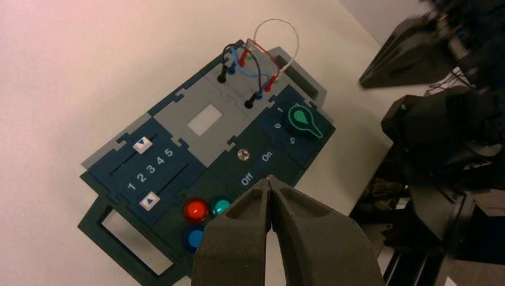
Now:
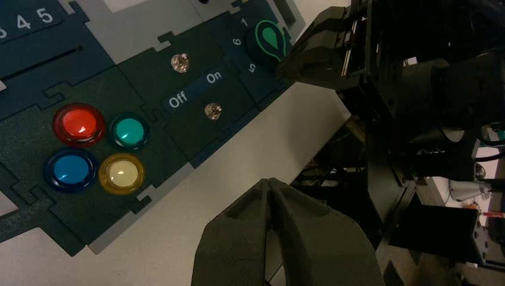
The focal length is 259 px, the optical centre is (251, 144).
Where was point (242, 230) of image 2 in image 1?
on the gripper
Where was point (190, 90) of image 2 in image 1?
[253, 170]
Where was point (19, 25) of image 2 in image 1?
[159, 162]
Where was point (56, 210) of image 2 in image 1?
[193, 264]
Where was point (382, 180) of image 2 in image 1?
[429, 201]
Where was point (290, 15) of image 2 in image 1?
[313, 89]
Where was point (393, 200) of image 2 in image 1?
[449, 217]
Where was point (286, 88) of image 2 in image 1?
[321, 146]
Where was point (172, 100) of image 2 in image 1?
[243, 180]
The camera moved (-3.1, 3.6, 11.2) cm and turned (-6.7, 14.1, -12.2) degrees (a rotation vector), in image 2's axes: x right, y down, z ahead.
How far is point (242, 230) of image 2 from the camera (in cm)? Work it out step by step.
In image 1: it moves with the camera, so can't triangulate
Estimated depth ≈ 8.1 cm
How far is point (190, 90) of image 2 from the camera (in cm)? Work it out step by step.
In image 1: (253, 170)
Lens distortion: small
Without the rotation = (253, 170) rotated by (6.7, -14.1, 12.2) degrees = (186, 133)
Parallax in y = 133 - 90 = 43 px
Pixels from centre = 133 - 144 = -11 px
Depth = (focal length × move down - pixels from centre × move ahead) / parallax = (259 × 3.6 - (-11) × 11.2) / 43 = (932.4 - (-123.2)) / 43 = 1055.6 / 43 = 24.5 cm
